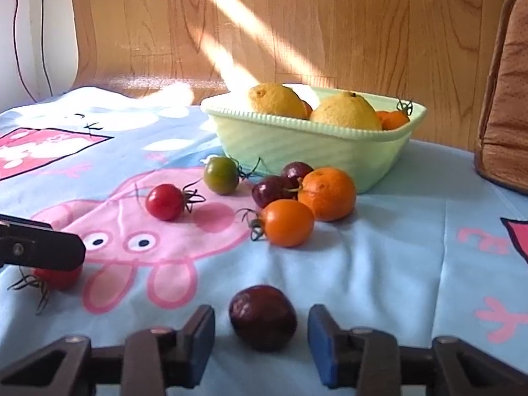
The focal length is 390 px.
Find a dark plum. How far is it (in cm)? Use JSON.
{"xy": [263, 318], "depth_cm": 14.4}
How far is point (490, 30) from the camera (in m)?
0.36
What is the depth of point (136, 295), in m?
0.19
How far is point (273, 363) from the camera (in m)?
0.15
